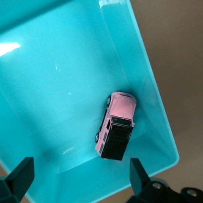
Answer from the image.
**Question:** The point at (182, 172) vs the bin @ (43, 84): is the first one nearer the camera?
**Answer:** no

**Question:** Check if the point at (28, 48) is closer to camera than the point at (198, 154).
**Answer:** yes

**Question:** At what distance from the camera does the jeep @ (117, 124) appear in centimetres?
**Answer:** 28.4 cm

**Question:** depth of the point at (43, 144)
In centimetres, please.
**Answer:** 32.8 cm

